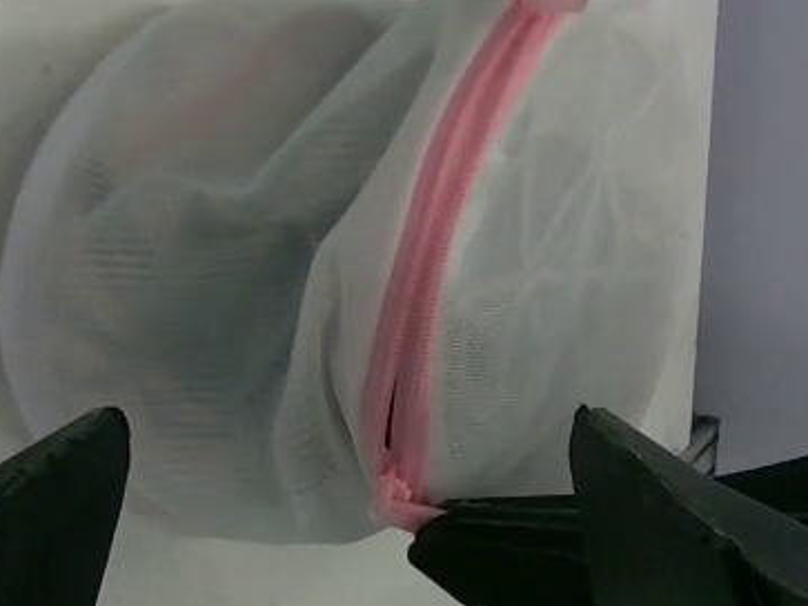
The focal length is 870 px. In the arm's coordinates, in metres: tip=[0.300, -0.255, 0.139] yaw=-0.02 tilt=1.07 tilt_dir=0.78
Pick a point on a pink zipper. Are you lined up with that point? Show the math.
Pink zipper: pixel (410, 319)
Where the gripper would land if lowered straight down: (46, 332)
Gap right in the image ~ 0.018 m
Gap up in the image ~ 0.012 m
Image right, in the arm's axes = (cos(yaw), sin(yaw)) = (cos(-0.02), sin(-0.02)) = (1.000, -0.020)
Image up, in the arm's axes = (-sin(yaw), cos(yaw)) = (0.020, 1.000)
Move = gap right * image right + gap up * image up = 0.018 * (1.000, -0.020) + 0.012 * (0.020, 1.000) = (0.018, 0.012) m
Target = tip + move = (0.300, -0.255) + (0.018, 0.012) = (0.318, -0.243) m
Length of the move = sqrt(0.018**2 + 0.012**2) = 0.022 m
Lined up (within 0.02 m)? 0.022 >= 0.02, so no
